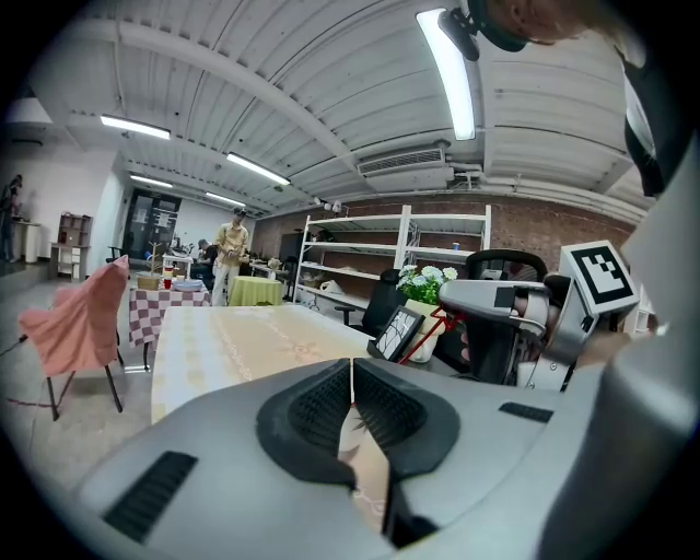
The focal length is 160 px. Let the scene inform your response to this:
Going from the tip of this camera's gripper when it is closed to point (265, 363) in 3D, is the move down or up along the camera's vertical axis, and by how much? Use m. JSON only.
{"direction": "down", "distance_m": 0.124}

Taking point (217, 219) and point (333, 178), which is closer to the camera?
point (333, 178)

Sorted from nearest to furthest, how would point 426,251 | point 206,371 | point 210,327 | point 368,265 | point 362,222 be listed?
1. point 206,371
2. point 210,327
3. point 426,251
4. point 362,222
5. point 368,265

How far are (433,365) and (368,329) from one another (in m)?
1.345

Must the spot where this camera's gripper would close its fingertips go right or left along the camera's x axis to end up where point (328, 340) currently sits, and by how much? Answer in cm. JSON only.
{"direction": "left", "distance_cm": 7.3}

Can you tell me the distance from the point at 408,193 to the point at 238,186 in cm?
422.4

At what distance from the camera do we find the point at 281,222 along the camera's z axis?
14.910 feet

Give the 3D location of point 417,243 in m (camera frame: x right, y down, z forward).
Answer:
(1.049, -0.565, 2.426)

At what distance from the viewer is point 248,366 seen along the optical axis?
278 millimetres

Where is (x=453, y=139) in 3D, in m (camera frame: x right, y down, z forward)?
(1.290, -1.750, 1.482)

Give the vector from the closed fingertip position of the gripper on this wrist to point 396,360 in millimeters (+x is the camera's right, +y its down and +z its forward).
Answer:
(103, 138, 250)

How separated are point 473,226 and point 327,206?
7.780ft

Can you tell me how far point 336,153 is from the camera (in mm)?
2062

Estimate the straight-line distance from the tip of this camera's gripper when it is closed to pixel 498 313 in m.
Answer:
0.115

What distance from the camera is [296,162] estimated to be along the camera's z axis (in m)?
2.637

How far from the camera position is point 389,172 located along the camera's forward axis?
219.1cm

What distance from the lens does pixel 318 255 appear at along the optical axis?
3588 millimetres

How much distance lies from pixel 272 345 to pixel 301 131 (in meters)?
2.774

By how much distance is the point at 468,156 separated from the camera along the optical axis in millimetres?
1673

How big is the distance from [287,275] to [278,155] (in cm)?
256.8

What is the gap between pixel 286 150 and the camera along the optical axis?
7.539ft

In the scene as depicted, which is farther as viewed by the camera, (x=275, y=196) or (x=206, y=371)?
(x=275, y=196)

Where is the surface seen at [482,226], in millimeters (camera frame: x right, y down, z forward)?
(1592, -632, 1613)

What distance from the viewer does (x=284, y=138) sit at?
2001mm

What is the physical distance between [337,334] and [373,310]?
1229 millimetres

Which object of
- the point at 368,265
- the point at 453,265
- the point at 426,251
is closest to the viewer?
the point at 426,251

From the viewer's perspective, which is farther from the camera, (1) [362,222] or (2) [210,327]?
(1) [362,222]
